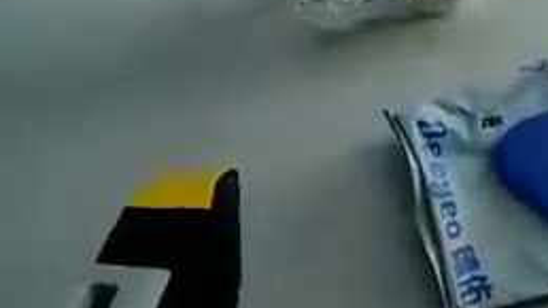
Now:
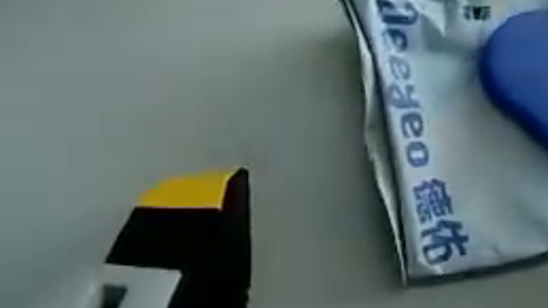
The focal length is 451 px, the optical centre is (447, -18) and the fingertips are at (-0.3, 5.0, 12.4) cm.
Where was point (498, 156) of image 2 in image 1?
[512, 227]
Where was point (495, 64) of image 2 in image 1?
[507, 159]
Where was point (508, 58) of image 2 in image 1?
[517, 154]
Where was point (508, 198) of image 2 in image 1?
[521, 257]
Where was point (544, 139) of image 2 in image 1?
[546, 212]
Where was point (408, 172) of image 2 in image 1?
[447, 242]
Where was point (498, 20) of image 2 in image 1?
[508, 125]
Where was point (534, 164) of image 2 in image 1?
[539, 232]
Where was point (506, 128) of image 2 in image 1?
[518, 206]
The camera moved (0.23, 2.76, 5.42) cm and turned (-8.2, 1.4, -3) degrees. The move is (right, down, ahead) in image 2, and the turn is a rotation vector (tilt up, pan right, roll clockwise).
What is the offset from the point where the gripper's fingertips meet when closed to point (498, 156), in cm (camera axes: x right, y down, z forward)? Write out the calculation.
In image 1: (512, 227)
Lens distortion: too large to triangulate
Estimated depth ≈ 15.0 cm
Right of the camera ≈ 1.8 cm
Down from the camera ≈ 6.1 cm
From the fingertips = (right, down, depth) - fingertips = (1.8, 6.1, 15.0) - (-0.3, 5.0, 12.4) = (2.1, 1.1, 2.6) cm
Between the fingers? no
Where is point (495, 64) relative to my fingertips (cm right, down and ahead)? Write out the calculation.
In image 1: (507, 159)
Lens distortion: too large to triangulate
Estimated depth ≈ 16.5 cm
Right of the camera = (x - centre x) * depth / focal length = (495 - 447) * 16.5 / 451 = 1.8 cm
Down from the camera = (y - centre y) * depth / focal length = (64 - (-18)) * 16.5 / 451 = 3.0 cm
From the fingertips = (right, down, depth) - fingertips = (1.8, 3.0, 16.5) - (-0.3, 5.0, 12.4) = (2.1, -2.0, 4.1) cm
Between the fingers? no
